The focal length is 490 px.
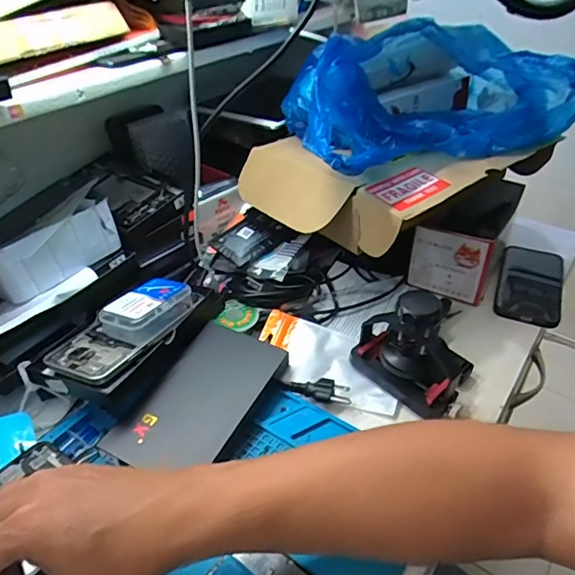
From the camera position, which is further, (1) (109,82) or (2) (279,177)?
(2) (279,177)

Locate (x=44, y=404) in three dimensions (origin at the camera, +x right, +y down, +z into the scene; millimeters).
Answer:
(-247, 119, 503)

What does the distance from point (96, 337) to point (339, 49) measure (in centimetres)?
40.2

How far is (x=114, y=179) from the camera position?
0.655 meters

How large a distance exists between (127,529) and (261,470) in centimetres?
8.7

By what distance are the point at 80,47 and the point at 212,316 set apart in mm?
302

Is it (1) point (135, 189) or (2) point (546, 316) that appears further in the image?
(2) point (546, 316)

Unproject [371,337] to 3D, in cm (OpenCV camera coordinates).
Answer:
(9.1, 5.4, 53.7)

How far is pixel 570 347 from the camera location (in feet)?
5.036

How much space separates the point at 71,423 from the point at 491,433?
37.1 cm

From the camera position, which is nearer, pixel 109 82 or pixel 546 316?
pixel 109 82

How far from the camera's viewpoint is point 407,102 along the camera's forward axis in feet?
2.067

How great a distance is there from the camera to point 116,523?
0.954 ft

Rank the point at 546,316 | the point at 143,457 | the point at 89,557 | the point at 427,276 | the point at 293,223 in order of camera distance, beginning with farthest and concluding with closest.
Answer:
the point at 546,316
the point at 427,276
the point at 293,223
the point at 143,457
the point at 89,557

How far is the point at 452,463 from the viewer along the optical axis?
318mm

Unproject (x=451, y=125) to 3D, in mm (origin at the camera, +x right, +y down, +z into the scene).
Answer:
(186, -184, 562)

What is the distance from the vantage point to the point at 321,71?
532 millimetres

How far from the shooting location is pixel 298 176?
0.578 metres

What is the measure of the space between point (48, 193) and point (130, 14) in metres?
0.245

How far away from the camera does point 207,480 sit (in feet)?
1.055

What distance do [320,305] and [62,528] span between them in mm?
391

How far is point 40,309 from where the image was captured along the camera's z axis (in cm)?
48.6

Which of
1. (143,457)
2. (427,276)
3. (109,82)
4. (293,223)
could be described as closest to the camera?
(143,457)
